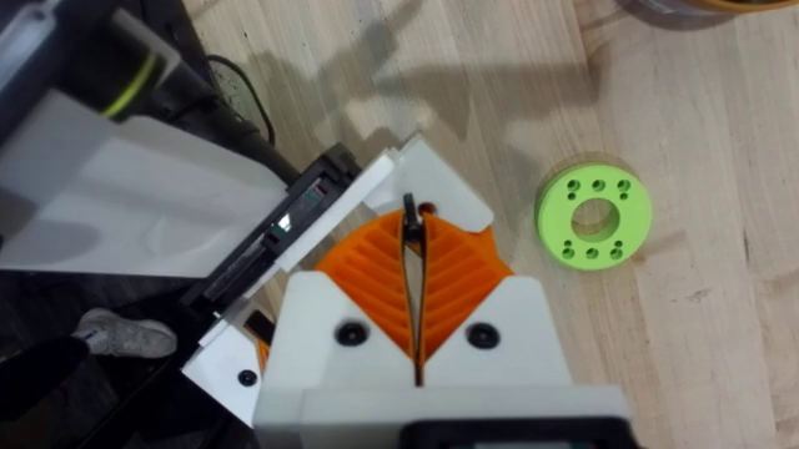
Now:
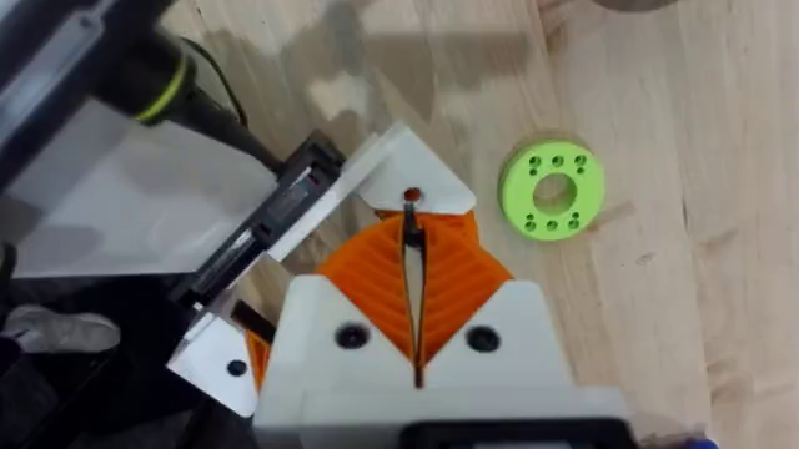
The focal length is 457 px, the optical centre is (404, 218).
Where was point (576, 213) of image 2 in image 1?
[619, 242]
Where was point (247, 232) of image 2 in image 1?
[258, 241]
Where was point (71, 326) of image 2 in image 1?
[134, 331]
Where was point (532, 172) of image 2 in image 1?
[570, 196]
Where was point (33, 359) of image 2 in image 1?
[98, 361]
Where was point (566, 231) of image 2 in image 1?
[608, 260]
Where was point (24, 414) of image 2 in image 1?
[88, 412]
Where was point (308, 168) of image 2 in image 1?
[318, 179]
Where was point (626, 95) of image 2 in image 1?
[676, 117]
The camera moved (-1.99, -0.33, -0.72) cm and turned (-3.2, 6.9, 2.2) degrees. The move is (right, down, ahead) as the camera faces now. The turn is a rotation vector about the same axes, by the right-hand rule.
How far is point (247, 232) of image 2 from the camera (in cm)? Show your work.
Match in image 1: (258, 241)
Lens distortion: small
Corrected for the turn = (258, 241) rotated by (3.2, -6.9, -2.2) degrees = (195, 223)
Disparity in x = 195 - 247 = -52 px
Pixels from centre = 195 - 404 = -209 px
Depth = (focal length · move right - pixels from centre · move ahead) / disparity = (457 · (-1.99) - (-209) · (-0.72)) / (-52) = (-909.43 - 150.48) / (-52) = -1059.91 / (-52) = 20.4 cm
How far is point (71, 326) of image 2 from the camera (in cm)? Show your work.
Match in image 1: (134, 331)
Lens distortion: small
Corrected for the turn = (134, 331) rotated by (3.2, -6.9, -2.2) degrees = (63, 324)
Disparity in x = 63 - 71 = -8 px, too small to triangulate
Depth by eye ≈ 132.9 cm
